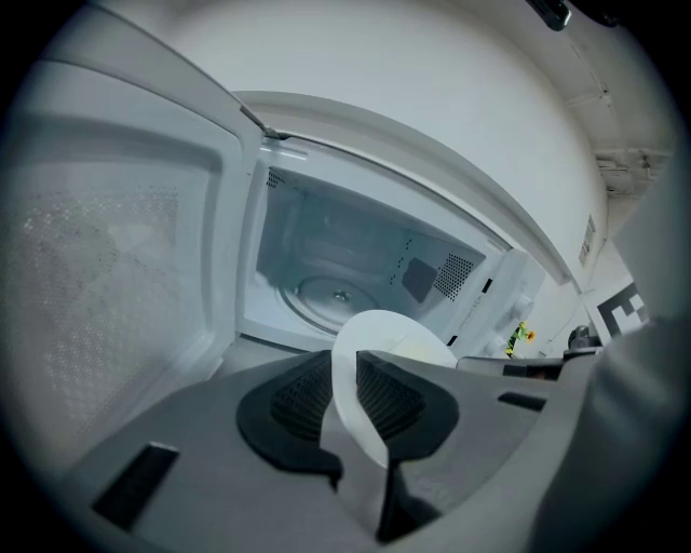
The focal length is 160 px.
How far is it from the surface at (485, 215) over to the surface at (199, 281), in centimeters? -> 29.8 cm
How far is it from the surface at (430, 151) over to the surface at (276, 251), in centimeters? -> 31.1 cm
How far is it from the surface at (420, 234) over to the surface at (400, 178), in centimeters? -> 25.2 cm
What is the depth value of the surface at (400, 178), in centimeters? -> 13.8 cm
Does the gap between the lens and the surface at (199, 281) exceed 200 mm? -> No
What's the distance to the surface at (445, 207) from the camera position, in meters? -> 0.151 m
